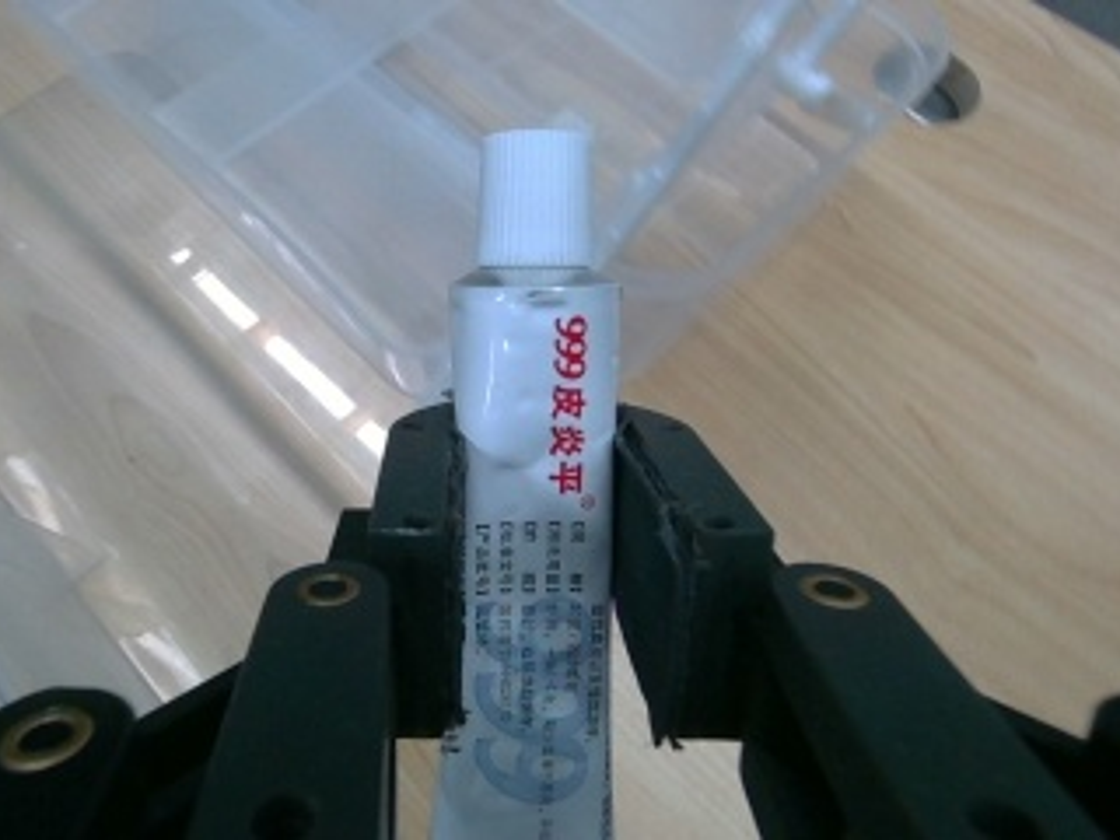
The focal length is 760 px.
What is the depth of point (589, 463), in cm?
9.5
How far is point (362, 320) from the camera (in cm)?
32.2
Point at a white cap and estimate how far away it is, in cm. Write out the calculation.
Pixel: (533, 166)
Endpoints: (535, 131), (535, 264)
Size in pixels = 264 - 131 = 133 px
Real size ≈ 1.6 cm
Distance from the camera = focal length * real size / size in pixels = 760 * 1.6 / 133 = 9.1 cm
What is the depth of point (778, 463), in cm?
30.0
